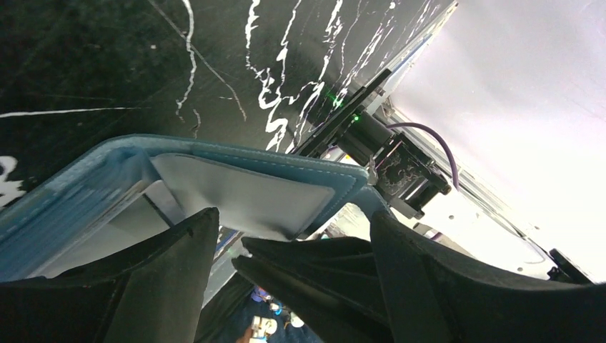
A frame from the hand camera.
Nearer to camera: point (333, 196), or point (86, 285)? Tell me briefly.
Point (86, 285), I think.
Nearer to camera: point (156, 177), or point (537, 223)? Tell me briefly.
Point (156, 177), I think.
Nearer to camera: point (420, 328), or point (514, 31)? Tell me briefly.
Point (420, 328), I think.
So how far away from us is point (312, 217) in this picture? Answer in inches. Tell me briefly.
Maybe 5.4 inches.
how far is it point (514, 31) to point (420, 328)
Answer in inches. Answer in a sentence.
It's about 22.1 inches.
